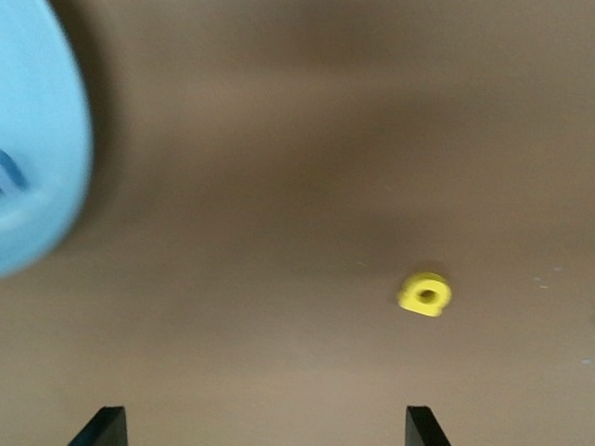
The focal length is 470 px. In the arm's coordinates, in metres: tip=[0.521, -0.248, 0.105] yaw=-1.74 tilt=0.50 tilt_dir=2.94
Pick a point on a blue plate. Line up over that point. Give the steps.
Blue plate: pixel (14, 50)
Spot straight below the gripper: (280, 235)
Error right in the picture ≈ -0.110 m
Error up in the picture ≈ 0.101 m
Picture right, in the arm's axes = (cos(yaw), sin(yaw)) = (cos(-1.74), sin(-1.74)) = (-0.168, -0.986)
Picture up, in the arm's axes = (-sin(yaw), cos(yaw)) = (0.986, -0.168)
Move = error right * picture right + error up * picture up = -0.110 * (-0.168, -0.986) + 0.101 * (0.986, -0.168) = (0.118, 0.091) m
Target = tip + move = (0.521, -0.248) + (0.118, 0.091) = (0.639, -0.157) m
Length of the move = sqrt(0.118^2 + 0.091^2) = 0.149 m
Lined up to begin with (within 0.02 m)? 0.149 >= 0.02, so no
